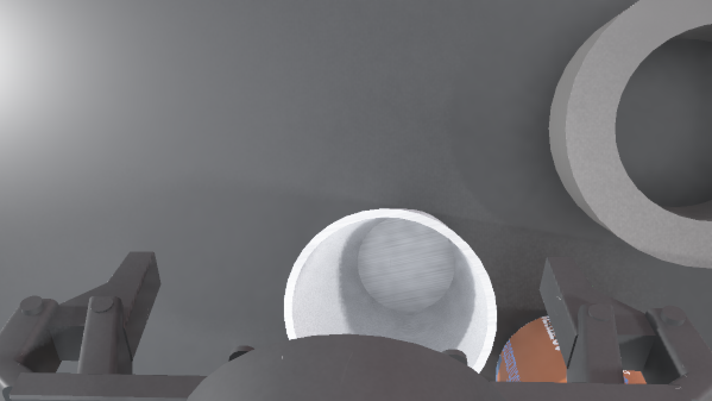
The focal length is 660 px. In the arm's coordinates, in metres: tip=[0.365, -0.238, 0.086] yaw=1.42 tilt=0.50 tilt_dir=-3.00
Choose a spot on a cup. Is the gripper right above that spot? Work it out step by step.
Cup: pixel (394, 284)
Spot straight below the gripper: (389, 216)
Gap right in the image ≈ -0.003 m
Gap up in the image ≈ -0.044 m
Image right, in the arm's axes = (cos(yaw), sin(yaw)) = (cos(1.42), sin(1.42)) = (0.150, 0.989)
Image up, in the arm's axes = (-sin(yaw), cos(yaw)) = (-0.989, 0.150)
Move = gap right × image right + gap up × image up = -0.003 × (0.150, 0.989) + (-0.044) × (-0.989, 0.150) = (0.043, -0.010) m
Goal = tip + move = (0.365, -0.238) + (0.043, -0.010) = (0.408, -0.248) m
Distance to move = √(0.043² + (-0.010)²) = 0.044 m
Lined up (within 0.02 m)? 0.044 ≥ 0.02, so no
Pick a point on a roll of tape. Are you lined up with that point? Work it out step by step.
Roll of tape: pixel (594, 133)
Spot straight below the gripper: (389, 216)
Gap right in the image ≈ 0.079 m
Gap up in the image ≈ 0.032 m
Image right, in the arm's axes = (cos(yaw), sin(yaw)) = (cos(1.42), sin(1.42)) = (0.150, 0.989)
Image up, in the arm's axes = (-sin(yaw), cos(yaw)) = (-0.989, 0.150)
Move = gap right × image right + gap up × image up = 0.079 × (0.150, 0.989) + 0.032 × (-0.989, 0.150) = (-0.020, 0.083) m
Goal = tip + move = (0.365, -0.238) + (-0.020, 0.083) = (0.345, -0.155) m
Distance to move = √((-0.020)² + 0.083²) = 0.085 m
Lined up (within 0.02 m)? 0.085 ≥ 0.02, so no
